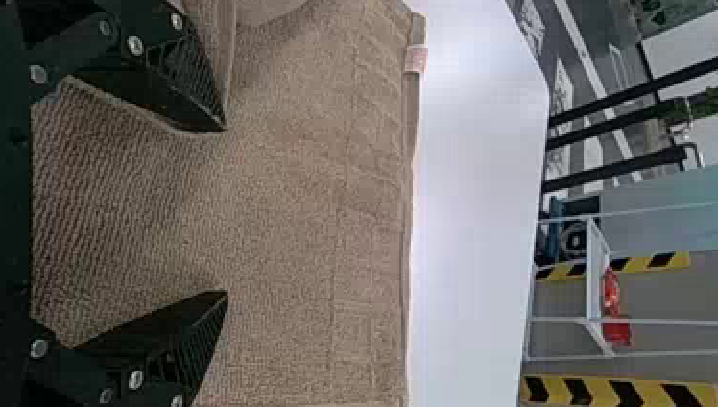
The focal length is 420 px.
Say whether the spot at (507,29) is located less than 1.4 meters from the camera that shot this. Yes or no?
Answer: yes
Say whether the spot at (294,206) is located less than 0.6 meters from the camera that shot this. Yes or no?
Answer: yes
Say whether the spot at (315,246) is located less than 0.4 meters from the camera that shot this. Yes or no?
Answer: yes
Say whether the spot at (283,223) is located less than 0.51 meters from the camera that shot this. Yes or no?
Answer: yes
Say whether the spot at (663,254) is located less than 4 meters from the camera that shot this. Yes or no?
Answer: yes
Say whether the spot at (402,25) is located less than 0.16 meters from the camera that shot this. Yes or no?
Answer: no
